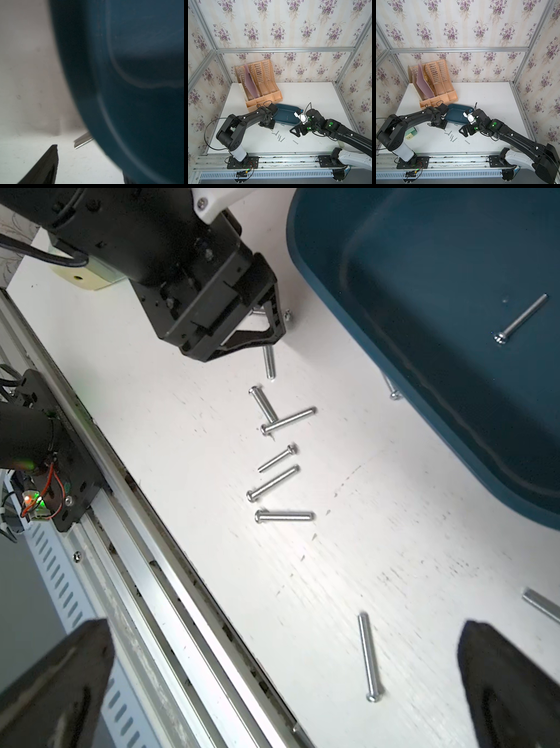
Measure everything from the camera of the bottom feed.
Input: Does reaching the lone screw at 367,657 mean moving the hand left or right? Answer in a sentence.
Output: The lateral correction needed for the lone screw at 367,657 is to the right.
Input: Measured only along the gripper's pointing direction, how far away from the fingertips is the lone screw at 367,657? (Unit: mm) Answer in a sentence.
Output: Projected onto the approach axis, the distance from the fingertips to the lone screw at 367,657 comes to 79 millimeters.
